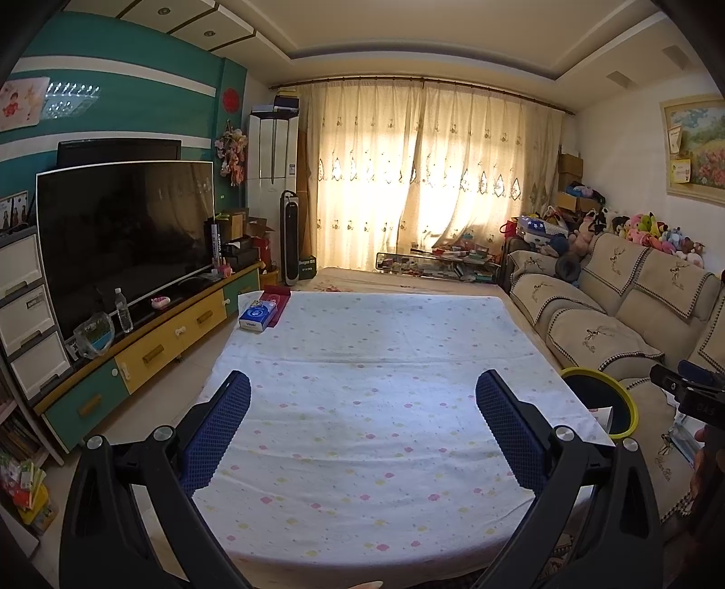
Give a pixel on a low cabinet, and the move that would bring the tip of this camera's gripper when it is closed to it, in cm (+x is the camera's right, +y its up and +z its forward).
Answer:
(150, 349), offset (-114.3, -24.2, 105.0)

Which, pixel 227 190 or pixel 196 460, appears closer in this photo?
pixel 196 460

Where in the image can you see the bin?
(603, 399)

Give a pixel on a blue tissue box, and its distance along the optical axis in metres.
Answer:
(258,315), 0.528 metres

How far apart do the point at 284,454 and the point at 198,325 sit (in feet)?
5.385

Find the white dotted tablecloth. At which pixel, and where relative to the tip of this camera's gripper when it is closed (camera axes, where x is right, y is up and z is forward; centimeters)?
(372, 376), offset (1.9, -8.5, 28.5)

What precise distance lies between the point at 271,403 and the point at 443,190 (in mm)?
2905

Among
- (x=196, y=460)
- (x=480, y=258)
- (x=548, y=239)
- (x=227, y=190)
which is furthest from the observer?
(x=480, y=258)

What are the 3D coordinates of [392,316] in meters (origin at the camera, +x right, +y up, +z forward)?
(0.069, -0.039, 0.602)

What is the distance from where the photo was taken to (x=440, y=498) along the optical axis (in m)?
0.222

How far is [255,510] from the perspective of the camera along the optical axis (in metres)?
0.199

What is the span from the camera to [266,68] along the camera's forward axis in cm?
204.3

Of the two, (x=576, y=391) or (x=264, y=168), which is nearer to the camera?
(x=576, y=391)

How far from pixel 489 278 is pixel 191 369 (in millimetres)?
2657

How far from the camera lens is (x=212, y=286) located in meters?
1.710

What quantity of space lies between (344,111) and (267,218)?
4.824 ft

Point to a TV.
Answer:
(123, 231)

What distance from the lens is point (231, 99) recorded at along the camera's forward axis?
1.996m

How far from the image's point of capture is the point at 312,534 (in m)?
0.183

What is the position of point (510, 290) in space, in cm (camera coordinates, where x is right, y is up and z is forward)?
(134.6, 7.6, 223.9)

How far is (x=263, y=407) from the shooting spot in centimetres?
33.7

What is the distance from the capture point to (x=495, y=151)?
2440mm

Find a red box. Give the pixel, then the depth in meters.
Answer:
[277,297], 0.619 meters
